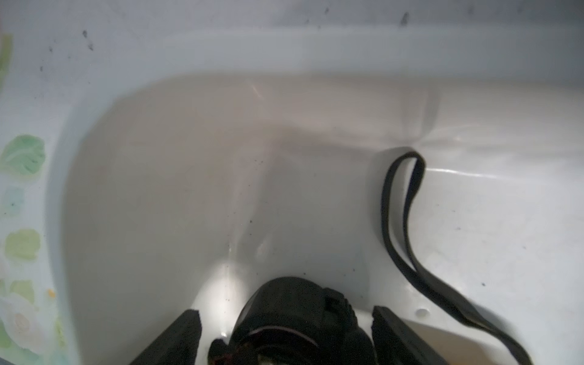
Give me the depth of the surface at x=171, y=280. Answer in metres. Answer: 0.087 metres
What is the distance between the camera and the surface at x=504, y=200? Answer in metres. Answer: 0.080 metres
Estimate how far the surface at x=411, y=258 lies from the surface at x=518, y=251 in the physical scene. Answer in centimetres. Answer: 3.9 centimetres
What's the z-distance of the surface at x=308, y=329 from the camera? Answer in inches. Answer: 3.1 inches
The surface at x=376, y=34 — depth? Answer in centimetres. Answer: 7.8 centimetres
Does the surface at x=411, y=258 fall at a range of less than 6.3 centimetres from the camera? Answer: no
